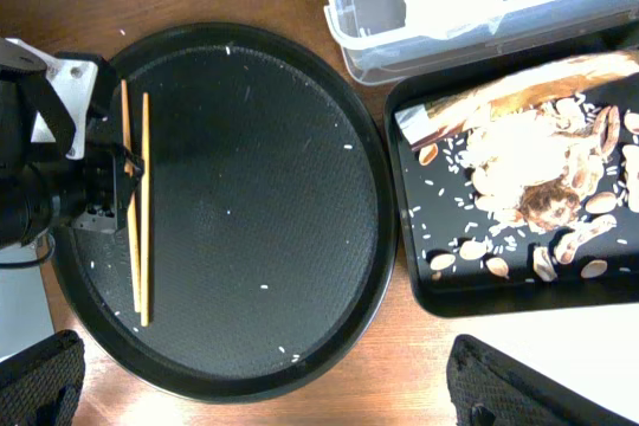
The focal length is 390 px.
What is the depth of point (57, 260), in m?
0.420
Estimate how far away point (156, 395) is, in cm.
42.2
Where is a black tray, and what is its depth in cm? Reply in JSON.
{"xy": [273, 205], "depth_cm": 36.2}
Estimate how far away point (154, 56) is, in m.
0.378
